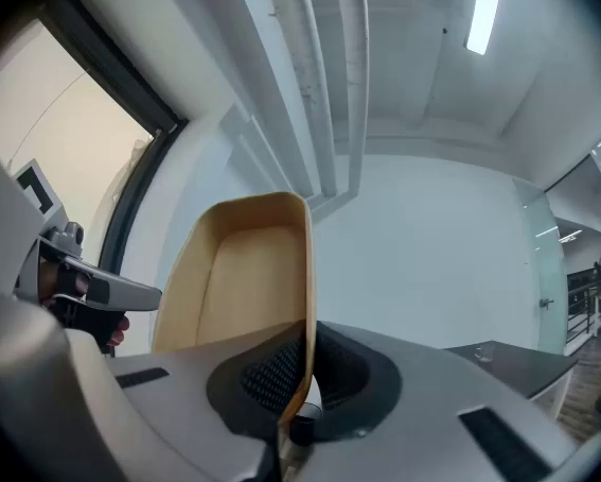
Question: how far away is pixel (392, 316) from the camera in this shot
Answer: Maybe 110.0 cm.

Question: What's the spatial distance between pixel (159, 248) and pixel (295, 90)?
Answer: About 104.9 cm, straight-line.

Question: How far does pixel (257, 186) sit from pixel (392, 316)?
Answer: ~135.0 cm

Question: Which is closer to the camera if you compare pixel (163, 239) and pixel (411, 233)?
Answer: Closer: pixel (163, 239)

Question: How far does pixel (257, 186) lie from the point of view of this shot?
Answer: Depth: 82.9 cm.

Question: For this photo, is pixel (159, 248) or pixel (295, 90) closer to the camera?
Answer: Pixel (159, 248) is nearer the lens.

